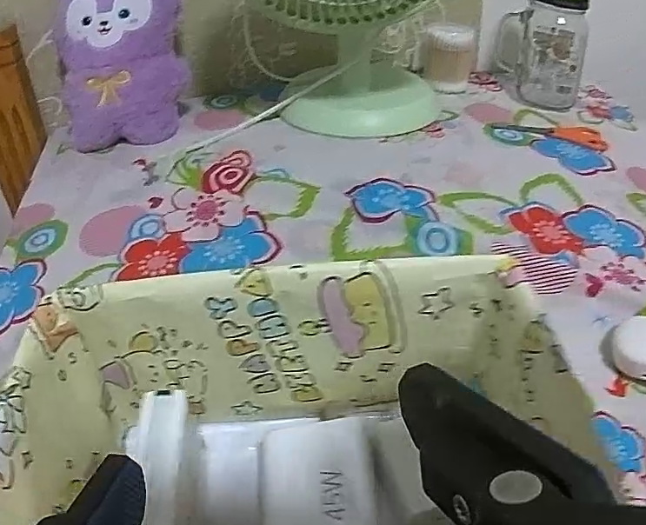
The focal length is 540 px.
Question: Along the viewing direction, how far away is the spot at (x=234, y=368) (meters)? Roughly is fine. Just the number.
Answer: 0.22

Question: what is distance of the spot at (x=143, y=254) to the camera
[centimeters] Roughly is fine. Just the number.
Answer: 38

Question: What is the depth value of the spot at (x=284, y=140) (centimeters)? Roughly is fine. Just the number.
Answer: 51

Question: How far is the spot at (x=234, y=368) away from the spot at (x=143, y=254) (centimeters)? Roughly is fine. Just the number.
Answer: 19

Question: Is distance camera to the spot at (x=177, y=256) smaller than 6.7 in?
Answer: no

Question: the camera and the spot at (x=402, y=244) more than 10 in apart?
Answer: yes

